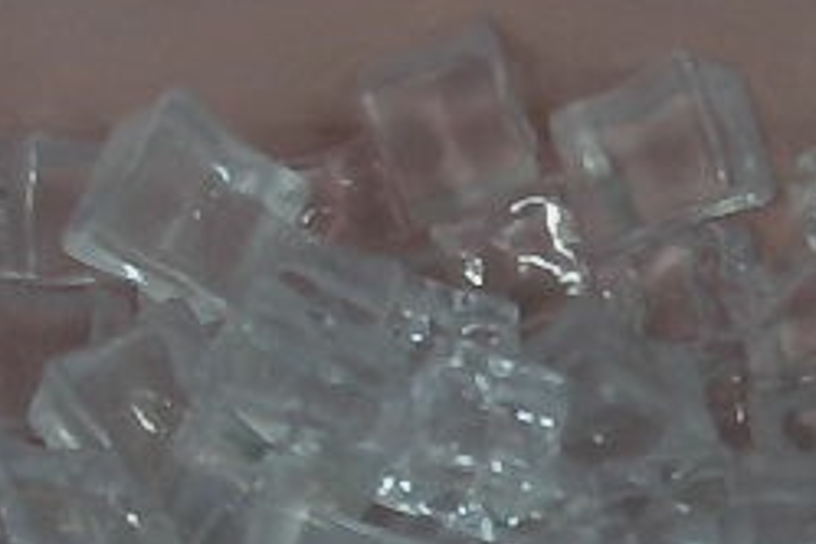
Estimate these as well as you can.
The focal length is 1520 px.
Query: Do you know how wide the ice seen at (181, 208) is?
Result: 25 millimeters
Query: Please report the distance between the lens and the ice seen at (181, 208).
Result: 209 millimeters
